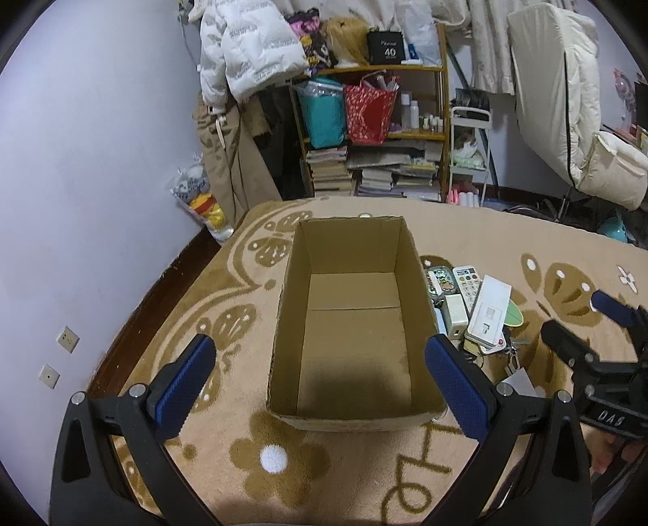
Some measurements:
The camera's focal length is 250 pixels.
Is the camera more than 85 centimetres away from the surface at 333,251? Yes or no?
No.

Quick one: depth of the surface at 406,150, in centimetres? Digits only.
106.1

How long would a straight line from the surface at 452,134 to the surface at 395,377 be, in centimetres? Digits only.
101.8

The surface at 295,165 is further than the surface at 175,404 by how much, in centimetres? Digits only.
113.1

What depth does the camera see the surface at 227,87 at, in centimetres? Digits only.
73.9

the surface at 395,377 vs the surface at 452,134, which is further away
surface at 452,134

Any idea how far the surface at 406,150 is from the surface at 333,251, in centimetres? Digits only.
95.7

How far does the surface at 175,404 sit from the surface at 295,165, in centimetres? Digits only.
125.9

